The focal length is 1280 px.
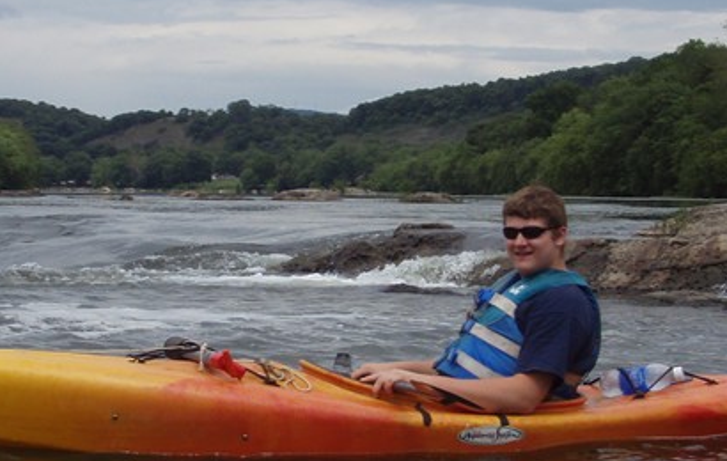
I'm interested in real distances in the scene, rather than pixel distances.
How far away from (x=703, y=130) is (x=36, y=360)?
64.2 metres

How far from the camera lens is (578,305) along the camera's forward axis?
556cm

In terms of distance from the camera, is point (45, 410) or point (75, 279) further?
point (75, 279)

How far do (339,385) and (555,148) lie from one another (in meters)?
75.5

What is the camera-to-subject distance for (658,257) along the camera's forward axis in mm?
14023

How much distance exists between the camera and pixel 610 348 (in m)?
9.58

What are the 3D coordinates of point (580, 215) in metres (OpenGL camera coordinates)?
(5.31, 0.37, -31.74)

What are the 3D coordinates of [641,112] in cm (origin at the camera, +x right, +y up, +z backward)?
(1564, 667, -7310)

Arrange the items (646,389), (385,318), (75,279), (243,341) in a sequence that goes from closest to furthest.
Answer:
(646,389) → (243,341) → (385,318) → (75,279)

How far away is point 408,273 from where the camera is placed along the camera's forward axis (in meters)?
16.2

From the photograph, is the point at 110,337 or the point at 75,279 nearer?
the point at 110,337

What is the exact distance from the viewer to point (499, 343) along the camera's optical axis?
583 centimetres

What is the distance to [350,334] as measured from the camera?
10.3m

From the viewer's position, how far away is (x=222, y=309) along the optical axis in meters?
12.2

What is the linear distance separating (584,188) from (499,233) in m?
58.6

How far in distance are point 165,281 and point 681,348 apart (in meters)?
7.48

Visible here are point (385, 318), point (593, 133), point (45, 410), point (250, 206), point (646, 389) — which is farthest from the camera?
point (593, 133)

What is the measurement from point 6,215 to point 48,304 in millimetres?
16015

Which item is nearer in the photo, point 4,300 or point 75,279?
point 4,300

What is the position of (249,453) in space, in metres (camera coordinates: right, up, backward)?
(-0.51, -0.98, -5.67)

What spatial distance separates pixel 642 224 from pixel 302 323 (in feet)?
53.6

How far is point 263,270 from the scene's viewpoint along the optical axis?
17.1 meters

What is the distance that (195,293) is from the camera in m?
14.0
